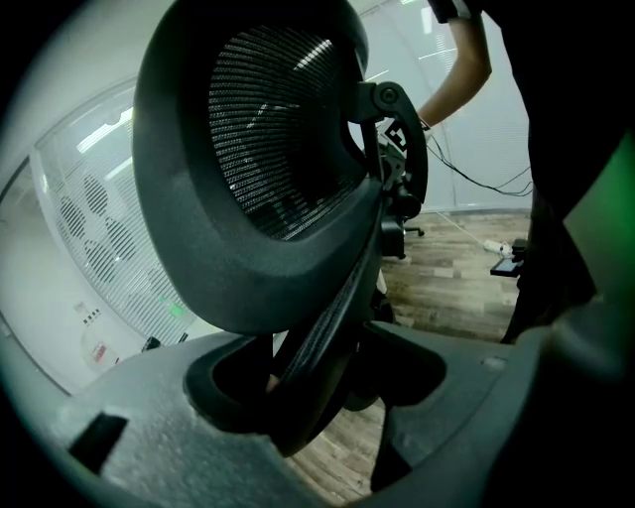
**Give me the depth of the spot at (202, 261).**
46 millimetres

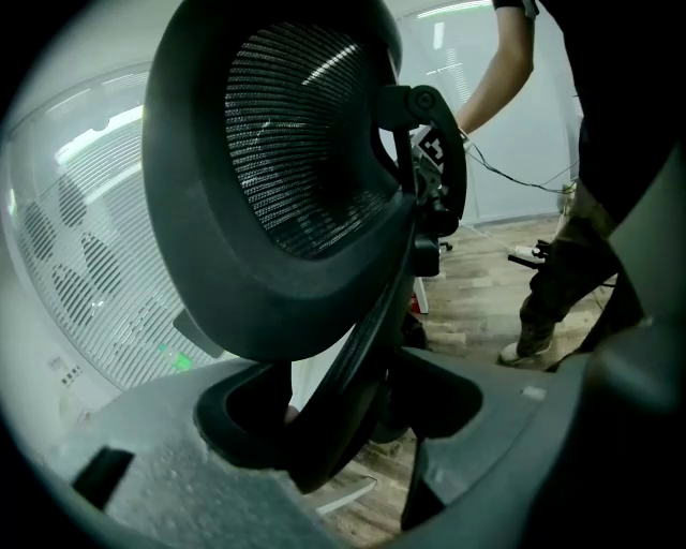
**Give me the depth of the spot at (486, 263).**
1155 millimetres

